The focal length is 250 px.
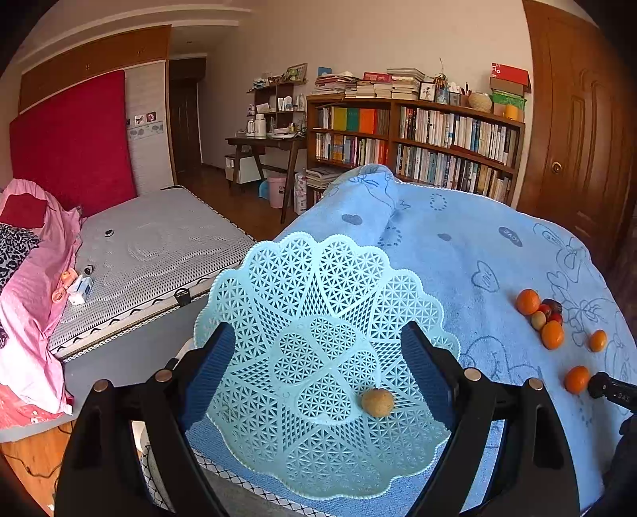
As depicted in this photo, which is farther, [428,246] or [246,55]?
[246,55]

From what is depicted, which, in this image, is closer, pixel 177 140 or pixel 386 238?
pixel 386 238

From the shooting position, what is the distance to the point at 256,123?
2.195 metres

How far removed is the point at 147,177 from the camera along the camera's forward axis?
102.87 inches

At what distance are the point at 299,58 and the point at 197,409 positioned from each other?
9.146 feet

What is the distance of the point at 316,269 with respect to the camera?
0.234 m

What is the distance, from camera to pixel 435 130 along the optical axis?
3.917 feet

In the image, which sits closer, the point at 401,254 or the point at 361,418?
the point at 361,418

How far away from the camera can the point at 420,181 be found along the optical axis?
140.9 cm

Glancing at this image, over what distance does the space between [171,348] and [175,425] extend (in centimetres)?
96.4

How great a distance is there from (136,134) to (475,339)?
3.731m

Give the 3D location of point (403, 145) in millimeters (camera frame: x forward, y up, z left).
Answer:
(1397, 748, -569)

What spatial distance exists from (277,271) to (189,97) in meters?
5.939

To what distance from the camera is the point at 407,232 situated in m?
0.421

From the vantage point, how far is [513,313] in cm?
26.7

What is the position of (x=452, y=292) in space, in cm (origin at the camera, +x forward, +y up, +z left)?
(30.7, -4.4, -19.2)

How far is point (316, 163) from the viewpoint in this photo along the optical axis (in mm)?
2026

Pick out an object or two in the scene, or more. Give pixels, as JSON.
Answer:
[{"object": "mesh basket", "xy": [319, 318]}]
